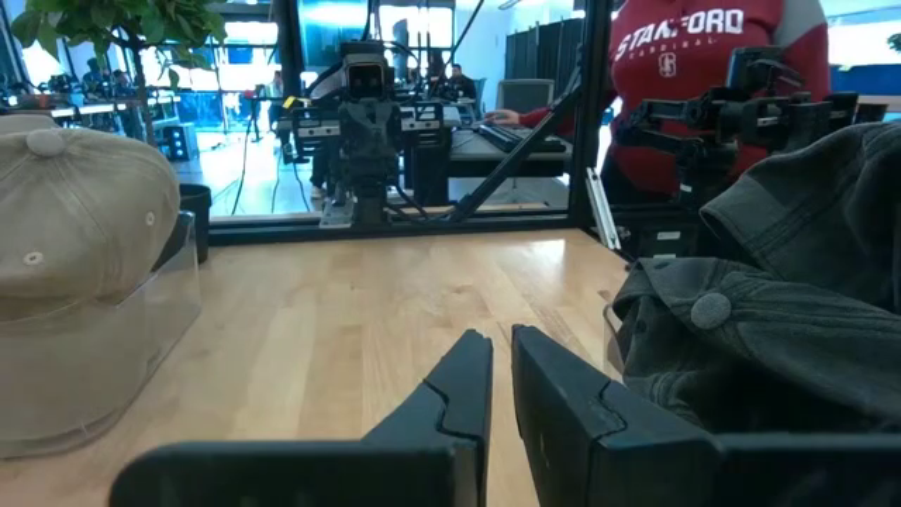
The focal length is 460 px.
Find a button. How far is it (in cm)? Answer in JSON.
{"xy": [711, 310], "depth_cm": 19.5}
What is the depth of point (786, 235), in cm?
23.8
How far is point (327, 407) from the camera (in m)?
0.36
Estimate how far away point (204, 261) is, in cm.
65.0
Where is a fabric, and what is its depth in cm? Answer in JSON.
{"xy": [762, 344], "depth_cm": 17.3}
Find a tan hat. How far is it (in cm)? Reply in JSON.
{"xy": [89, 188], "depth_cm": 28.8}
